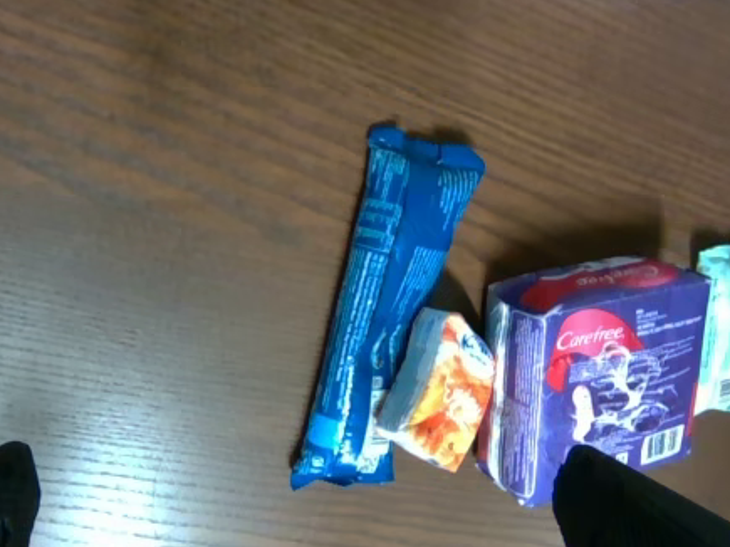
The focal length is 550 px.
how far is the purple pack seen at 596,322 away from the gripper tips
(in centimetres) Roughly is fine.
Answer:
24
